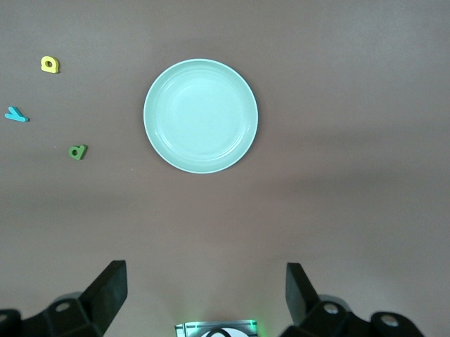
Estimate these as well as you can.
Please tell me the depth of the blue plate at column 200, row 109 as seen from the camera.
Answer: 0.487 m
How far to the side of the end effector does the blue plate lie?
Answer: 0.033 m to the left
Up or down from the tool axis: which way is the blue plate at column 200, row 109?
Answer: up
